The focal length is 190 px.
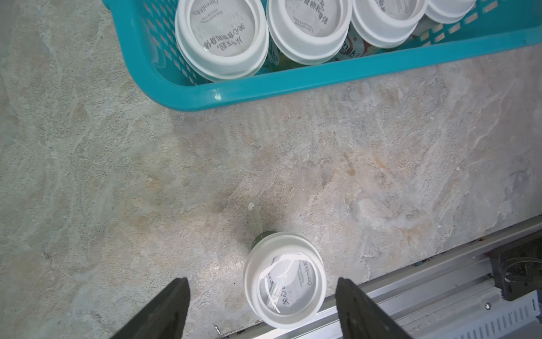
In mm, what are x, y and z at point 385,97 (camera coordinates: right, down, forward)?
(158, -97, 247)

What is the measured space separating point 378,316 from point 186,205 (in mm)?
188

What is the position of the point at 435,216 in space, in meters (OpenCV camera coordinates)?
(0.236, 0.051, 0.261)

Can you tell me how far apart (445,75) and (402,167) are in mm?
138

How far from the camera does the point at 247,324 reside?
0.22m

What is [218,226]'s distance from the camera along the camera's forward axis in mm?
211

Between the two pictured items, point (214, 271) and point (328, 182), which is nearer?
point (214, 271)

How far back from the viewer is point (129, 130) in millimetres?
200

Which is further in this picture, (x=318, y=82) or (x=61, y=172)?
(x=61, y=172)

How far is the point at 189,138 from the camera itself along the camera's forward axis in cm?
20.9

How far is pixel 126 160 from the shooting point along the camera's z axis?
0.652 feet

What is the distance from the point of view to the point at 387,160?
248mm

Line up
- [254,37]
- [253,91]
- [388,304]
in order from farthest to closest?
1. [388,304]
2. [254,37]
3. [253,91]

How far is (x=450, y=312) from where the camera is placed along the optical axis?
26.2cm

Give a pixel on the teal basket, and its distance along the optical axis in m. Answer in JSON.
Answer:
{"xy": [322, 79], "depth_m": 0.124}

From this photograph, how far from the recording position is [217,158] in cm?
21.3

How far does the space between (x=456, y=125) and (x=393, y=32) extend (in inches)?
7.68

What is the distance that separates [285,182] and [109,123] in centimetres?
19.6
